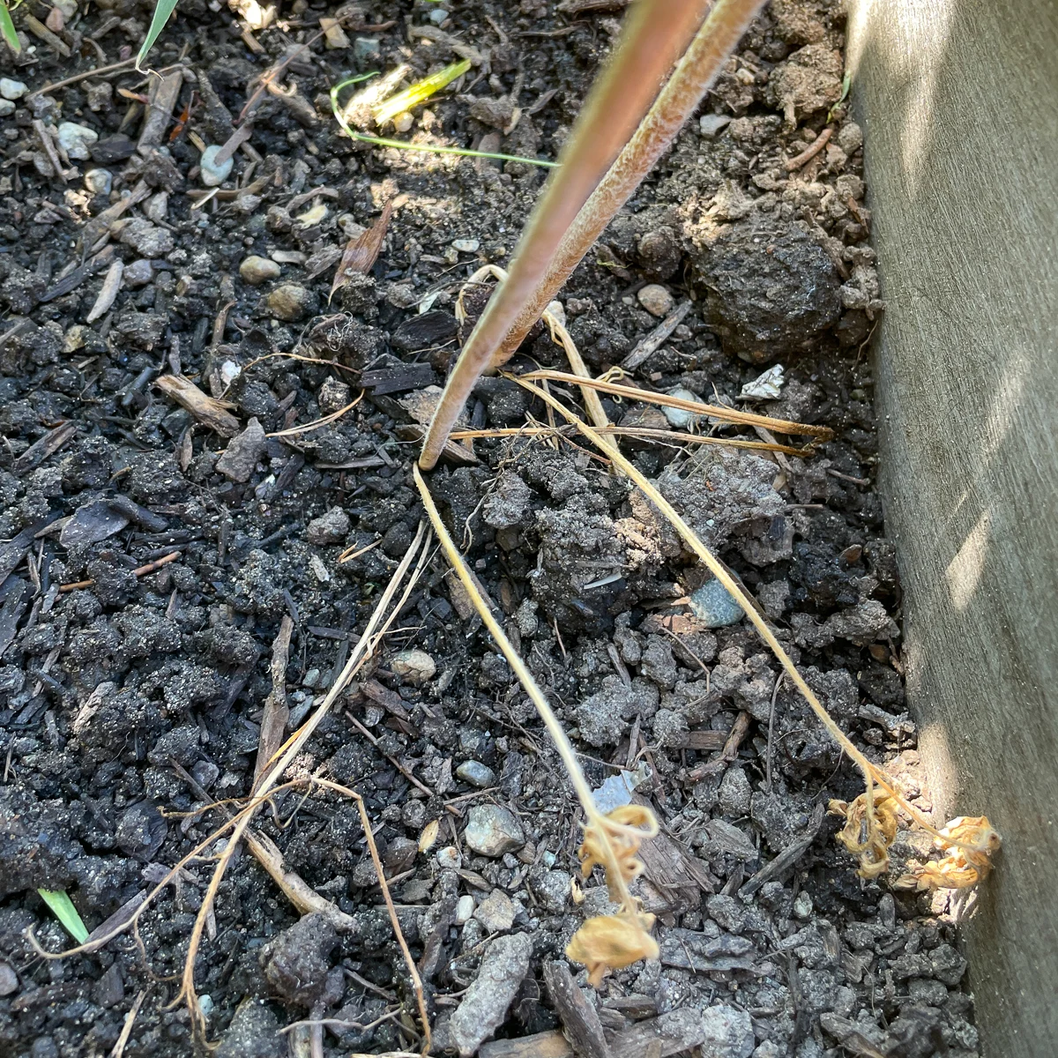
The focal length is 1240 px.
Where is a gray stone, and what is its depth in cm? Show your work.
Location: (243, 453)
Endpoints: (227, 477), (260, 424)
Size in the image = √((260 − 227)² + (477 − 424)²) = 62 px
Physical size ≈ 1.6 cm
Distance from the camera = focal length × physical size ÷ size in the image = 1240 × 1.6 ÷ 62 = 32.0 cm
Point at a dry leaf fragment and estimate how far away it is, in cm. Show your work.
Location: (957, 857)
Endpoints: (898, 888), (994, 830)
Size in the image = √((994 − 898)² + (888 − 830)²) = 112 px
Physical size ≈ 2.4 cm
Distance from the camera = focal length × physical size ÷ size in the image = 1240 × 2.4 ÷ 112 = 26.6 cm
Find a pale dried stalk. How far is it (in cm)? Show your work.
Location: (753, 618)
Endpoints: (515, 376), (972, 850)
Size in the image = √((972 − 515)² + (850 − 376)²) = 658 px
Physical size ≈ 15.3 cm
Distance from the camera = focal length × physical size ÷ size in the image = 1240 × 15.3 ÷ 658 = 28.8 cm
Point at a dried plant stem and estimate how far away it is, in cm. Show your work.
Location: (289, 756)
Endpoints: (175, 1001), (424, 527)
Size in the image = √((424 − 175)² + (1001 − 527)²) = 535 px
Physical size ≈ 12.4 cm
Distance from the camera = focal length × physical size ÷ size in the image = 1240 × 12.4 ÷ 535 = 28.7 cm
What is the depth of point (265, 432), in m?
0.33
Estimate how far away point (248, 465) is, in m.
0.32
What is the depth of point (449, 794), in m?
0.29
